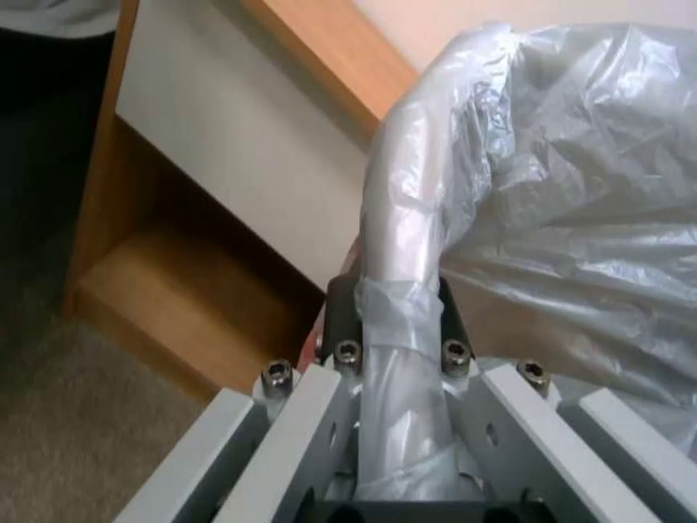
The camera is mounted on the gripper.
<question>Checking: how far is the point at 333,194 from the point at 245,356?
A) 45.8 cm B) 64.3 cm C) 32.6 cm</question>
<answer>C)</answer>
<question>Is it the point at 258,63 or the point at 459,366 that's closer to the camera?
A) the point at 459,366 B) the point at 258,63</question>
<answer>A)</answer>
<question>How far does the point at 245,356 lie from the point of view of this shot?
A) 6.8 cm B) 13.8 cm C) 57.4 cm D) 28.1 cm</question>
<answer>C)</answer>
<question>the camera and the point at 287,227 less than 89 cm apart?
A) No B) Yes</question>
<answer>B)</answer>
